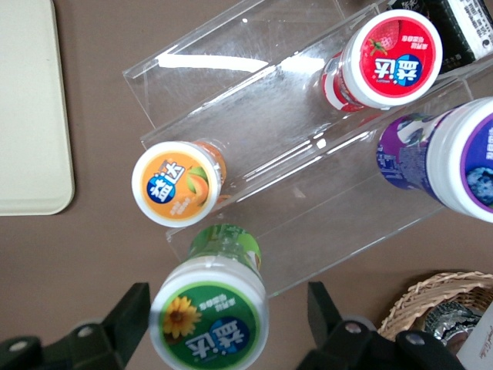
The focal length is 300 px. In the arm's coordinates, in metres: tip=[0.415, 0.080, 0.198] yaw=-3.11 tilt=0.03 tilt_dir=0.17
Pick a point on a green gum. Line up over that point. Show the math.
Green gum: pixel (209, 316)
Where the gripper would land: (231, 287)
Gap right in the image ≈ -0.008 m
Gap up in the image ≈ -0.002 m
Image right, in the arm's axes = (cos(yaw), sin(yaw)) = (cos(-3.11), sin(-3.11)) = (-1.000, -0.032)
Image up, in the arm's axes = (-sin(yaw), cos(yaw)) = (0.032, -1.000)
Move = gap right × image right + gap up × image up = -0.008 × (-1.000, -0.032) + (-0.002) × (0.032, -1.000) = (0.008, 0.002) m
New position = tip + move = (0.415, 0.080) + (0.008, 0.002) = (0.423, 0.082) m
Length of the move = √(0.008² + 0.002²) = 0.008 m
Lined up before the move (within 0.02 m)? 0.008 < 0.02, so yes
